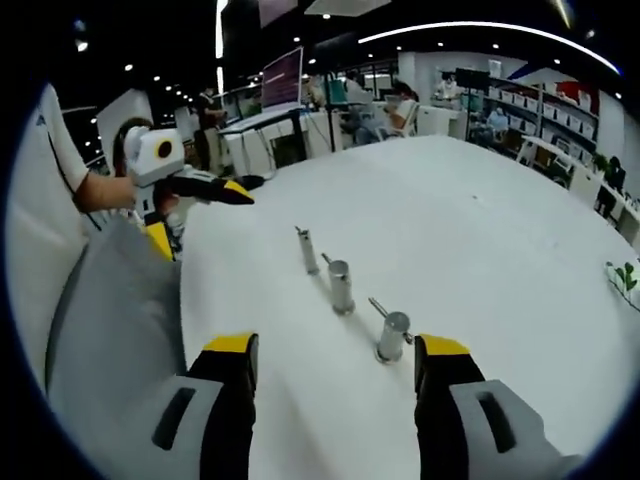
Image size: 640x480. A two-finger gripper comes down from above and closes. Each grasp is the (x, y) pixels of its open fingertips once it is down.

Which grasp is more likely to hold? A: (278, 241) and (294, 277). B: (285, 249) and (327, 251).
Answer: B

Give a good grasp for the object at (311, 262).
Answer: [[293, 257], [314, 242]]

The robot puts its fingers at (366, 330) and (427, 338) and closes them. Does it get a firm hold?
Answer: Yes

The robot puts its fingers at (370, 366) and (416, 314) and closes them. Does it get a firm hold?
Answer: Yes

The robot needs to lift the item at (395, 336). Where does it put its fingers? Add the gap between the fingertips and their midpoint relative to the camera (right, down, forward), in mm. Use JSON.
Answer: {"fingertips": [[369, 332], [421, 347]], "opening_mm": 48, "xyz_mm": [56, 82, 163]}

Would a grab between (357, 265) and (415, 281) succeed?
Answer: No

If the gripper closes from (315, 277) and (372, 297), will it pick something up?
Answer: Yes

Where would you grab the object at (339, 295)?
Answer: [[331, 303], [351, 274]]

